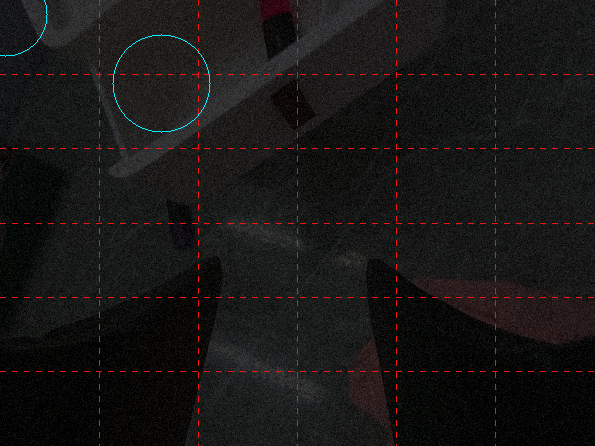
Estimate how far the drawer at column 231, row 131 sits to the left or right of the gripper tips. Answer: 0.047 meters left
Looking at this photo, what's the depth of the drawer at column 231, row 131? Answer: ~0.255 meters
